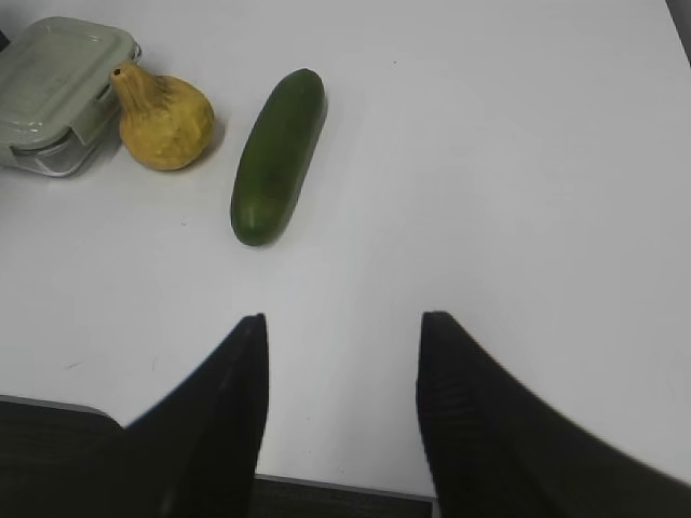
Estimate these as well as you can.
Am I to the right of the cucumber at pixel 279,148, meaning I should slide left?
Yes.
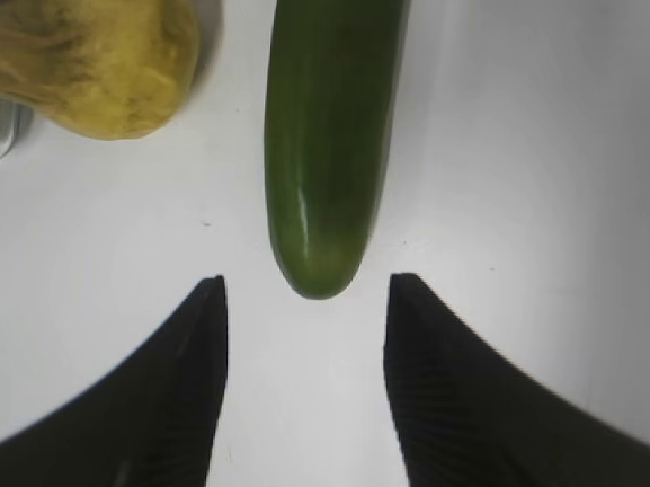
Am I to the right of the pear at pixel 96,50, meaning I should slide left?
Yes.
